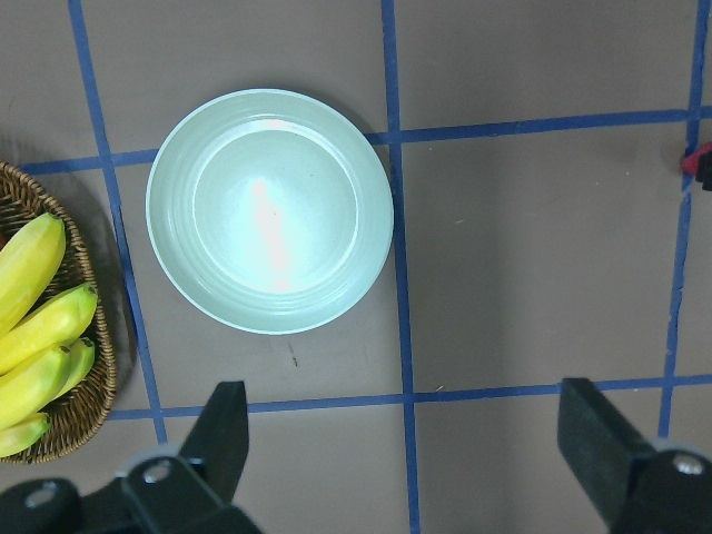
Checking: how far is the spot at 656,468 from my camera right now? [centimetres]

10.0

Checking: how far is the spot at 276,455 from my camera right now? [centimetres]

49.9

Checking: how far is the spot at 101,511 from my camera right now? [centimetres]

9.7

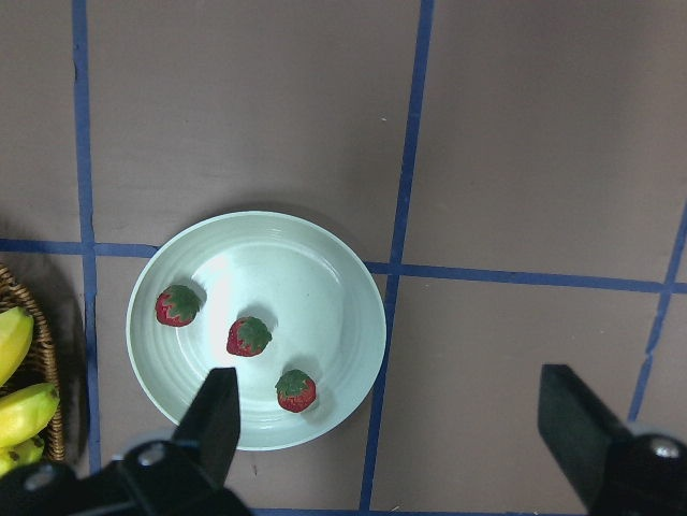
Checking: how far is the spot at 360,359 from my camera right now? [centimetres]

40.4

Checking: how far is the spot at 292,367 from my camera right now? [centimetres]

41.1

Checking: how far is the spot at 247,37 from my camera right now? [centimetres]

35.2

